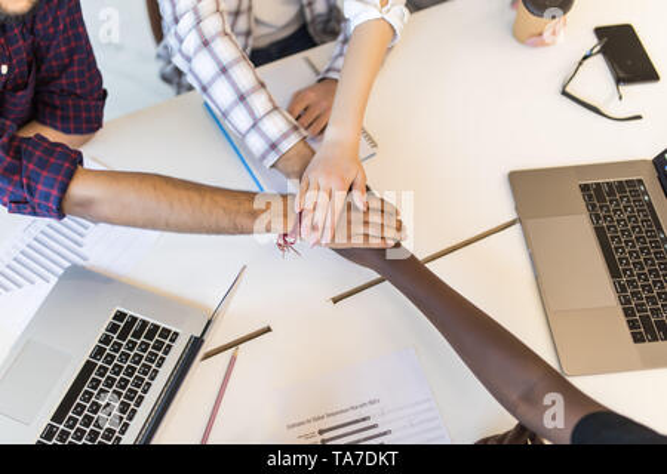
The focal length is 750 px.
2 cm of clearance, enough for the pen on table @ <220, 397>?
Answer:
yep
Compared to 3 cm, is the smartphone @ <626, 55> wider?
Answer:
yep
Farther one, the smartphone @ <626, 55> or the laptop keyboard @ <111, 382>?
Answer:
the smartphone
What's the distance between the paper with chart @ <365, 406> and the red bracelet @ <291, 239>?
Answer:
approximately 25.9 cm
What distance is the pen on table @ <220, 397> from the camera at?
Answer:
approximately 97.7 cm
